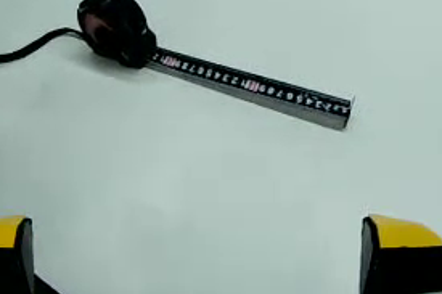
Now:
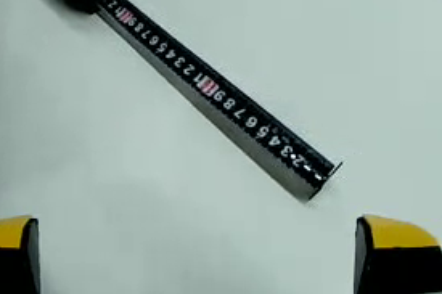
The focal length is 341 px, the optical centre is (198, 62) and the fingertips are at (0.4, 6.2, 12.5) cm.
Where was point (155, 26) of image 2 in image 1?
[196, 60]
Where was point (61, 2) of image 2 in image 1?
[113, 65]
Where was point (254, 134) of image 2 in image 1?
[295, 101]
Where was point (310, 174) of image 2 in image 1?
[339, 111]
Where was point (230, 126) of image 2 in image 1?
[278, 103]
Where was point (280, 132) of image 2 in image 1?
[310, 95]
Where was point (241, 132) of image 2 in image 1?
[287, 103]
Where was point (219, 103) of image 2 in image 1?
[265, 93]
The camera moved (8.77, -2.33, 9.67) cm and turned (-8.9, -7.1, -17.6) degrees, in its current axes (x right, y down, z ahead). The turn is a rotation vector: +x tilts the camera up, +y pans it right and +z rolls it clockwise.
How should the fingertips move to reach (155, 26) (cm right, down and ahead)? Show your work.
Same point in image 1: (196, 60)
Lens distortion: small
With the camera's turn undone = (196, 60) rotated by (8.9, 7.1, 17.6) degrees = (247, 13)
Shift in x = 247 - 155 = 92 px
Pixels from centre = 247 - 198 = 49 px
Depth = (focal length × move right - pixels from centre × move ahead) / shift = (341 × 8.77 - 49 × 9.67) / 92 = (2990.57 - 473.83) / 92 = 2516.74 / 92 = 27.4 cm
Right of the camera = (x - centre x) × depth / focal length = (155 - 198) × 27.4 / 341 = -3.5 cm
Down from the camera = (y - centre y) × depth / focal length = (26 - 62) × 27.4 / 341 = -2.9 cm
Offset = (right, down, depth) - fingertips = (-3.5, -2.9, 27.4) - (0.4, 6.2, 12.5) = (-3.9, -9.1, 14.9) cm
Between the fingers? no
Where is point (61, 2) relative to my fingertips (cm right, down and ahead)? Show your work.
Same point in image 1: (113, 65)
Lens distortion: noticeable, but triangulation still works here
With the camera's turn undone = (113, 65) rotated by (8.9, 7.1, 17.6) degrees = (166, -6)
Shift in x = 166 - 61 = 105 px
Pixels from centre = 166 - 198 = -32 px
Depth = (focal length × move right - pixels from centre × move ahead) / shift = (341 × 8.77 - (-32) × 9.67) / 105 = (2990.57 - (-309.44)) / 105 = 3300.01 / 105 = 31.4 cm
Right of the camera ≈ -13.5 cm
Down from the camera ≈ -5.9 cm
Offset = (right, down, depth) - fingertips = (-13.5, -5.9, 31.4) - (0.4, 6.2, 12.5) = (-13.9, -12.1, 18.9) cm
Between the fingers? no
